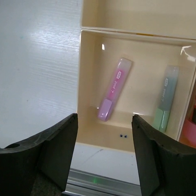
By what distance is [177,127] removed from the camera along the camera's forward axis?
213mm

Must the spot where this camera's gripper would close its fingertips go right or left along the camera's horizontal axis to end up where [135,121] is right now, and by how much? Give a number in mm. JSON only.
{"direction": "right", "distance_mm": 24}

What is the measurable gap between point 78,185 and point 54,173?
0.323m

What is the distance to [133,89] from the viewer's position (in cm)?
27.8

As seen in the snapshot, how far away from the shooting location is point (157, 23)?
0.241 metres

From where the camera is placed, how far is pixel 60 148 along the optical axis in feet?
0.335

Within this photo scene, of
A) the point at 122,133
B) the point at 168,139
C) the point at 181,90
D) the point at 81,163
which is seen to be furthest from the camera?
the point at 81,163

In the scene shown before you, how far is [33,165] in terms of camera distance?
0.068 metres

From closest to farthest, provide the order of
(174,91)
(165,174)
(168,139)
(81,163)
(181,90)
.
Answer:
(165,174) → (168,139) → (181,90) → (174,91) → (81,163)

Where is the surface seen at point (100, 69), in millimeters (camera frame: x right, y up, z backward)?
(5, 50, -280)

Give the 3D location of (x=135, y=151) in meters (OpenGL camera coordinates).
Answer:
(0.029, -0.041, -0.122)

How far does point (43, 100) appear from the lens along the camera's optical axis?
325 mm

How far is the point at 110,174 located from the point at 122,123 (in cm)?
12.4

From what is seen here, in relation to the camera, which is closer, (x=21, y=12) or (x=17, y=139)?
(x=21, y=12)

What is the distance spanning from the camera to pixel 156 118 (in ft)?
0.888

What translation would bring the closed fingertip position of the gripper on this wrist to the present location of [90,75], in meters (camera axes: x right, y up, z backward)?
(-0.018, 0.056, -0.123)

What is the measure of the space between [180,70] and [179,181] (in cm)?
22.3

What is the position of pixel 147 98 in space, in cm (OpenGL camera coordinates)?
(8.7, 0.0, -27.6)

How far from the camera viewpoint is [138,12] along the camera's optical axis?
0.243m

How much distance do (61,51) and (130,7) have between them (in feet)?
0.450

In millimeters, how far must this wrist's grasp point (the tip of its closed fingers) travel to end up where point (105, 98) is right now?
144

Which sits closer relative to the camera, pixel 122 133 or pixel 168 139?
pixel 168 139

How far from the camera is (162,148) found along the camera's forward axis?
0.219 ft

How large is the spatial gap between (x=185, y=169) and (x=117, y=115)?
251 mm

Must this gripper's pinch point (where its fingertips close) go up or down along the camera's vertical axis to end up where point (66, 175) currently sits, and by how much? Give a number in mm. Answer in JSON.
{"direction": "down", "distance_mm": 37}

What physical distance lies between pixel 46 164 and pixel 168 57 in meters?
0.241

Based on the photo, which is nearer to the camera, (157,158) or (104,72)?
(157,158)
